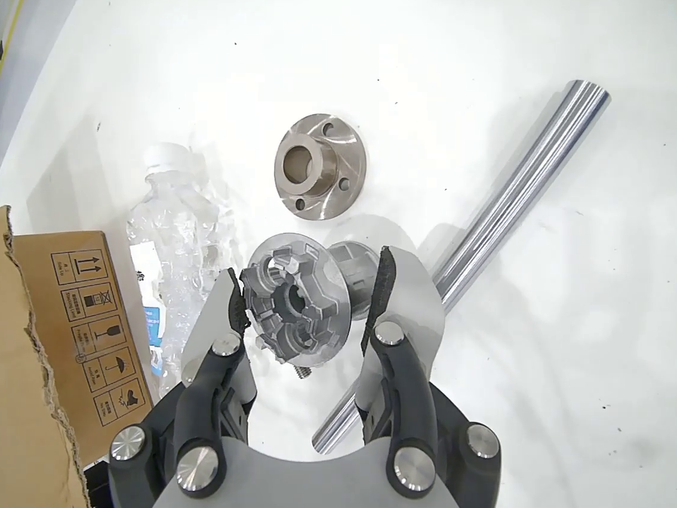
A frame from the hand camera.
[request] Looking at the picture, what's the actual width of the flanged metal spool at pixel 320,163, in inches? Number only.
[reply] 1.8
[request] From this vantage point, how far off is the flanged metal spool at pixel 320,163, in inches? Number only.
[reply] 5.2
